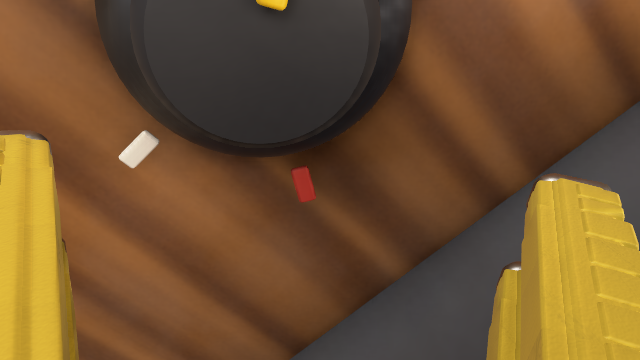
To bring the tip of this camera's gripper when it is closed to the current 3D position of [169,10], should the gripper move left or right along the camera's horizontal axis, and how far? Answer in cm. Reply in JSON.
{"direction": "left", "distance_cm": 4.2}

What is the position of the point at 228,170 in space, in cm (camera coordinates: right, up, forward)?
(-4.4, 0.5, 25.1)

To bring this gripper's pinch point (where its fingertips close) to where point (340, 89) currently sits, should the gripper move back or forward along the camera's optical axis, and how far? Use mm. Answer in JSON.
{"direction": "forward", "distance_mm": 44}

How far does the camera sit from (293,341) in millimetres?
314

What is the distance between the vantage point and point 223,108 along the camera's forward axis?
188 mm

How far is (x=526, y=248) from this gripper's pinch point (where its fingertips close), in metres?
0.060

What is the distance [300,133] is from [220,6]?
5.4 centimetres

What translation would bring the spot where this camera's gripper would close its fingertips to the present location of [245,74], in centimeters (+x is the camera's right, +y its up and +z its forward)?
(-1.9, 4.7, 3.4)

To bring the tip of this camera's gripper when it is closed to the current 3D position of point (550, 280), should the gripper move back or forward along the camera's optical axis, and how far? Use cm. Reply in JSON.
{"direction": "back", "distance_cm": 4.6}

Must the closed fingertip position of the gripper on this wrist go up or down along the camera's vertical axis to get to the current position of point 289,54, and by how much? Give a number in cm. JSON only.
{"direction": "up", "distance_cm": 5.4}

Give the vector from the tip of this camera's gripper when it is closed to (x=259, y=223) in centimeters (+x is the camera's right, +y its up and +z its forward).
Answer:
(-2.4, -1.1, 12.2)

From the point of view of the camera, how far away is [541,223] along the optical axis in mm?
118

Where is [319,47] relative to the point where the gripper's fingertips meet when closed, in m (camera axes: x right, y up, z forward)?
(0.006, 0.056, 0.033)

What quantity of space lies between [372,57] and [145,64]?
0.263ft

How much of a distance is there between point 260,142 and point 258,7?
0.051 m

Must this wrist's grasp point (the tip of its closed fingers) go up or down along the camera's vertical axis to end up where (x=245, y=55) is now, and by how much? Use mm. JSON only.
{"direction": "up", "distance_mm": 53}

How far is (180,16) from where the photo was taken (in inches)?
6.71

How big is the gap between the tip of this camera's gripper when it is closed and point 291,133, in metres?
0.059

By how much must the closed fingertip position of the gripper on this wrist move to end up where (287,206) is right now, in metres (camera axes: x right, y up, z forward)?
(-0.010, -0.002, 0.119)

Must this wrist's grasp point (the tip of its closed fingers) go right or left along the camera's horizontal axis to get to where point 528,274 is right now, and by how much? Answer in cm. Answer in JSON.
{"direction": "right", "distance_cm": 5.1}
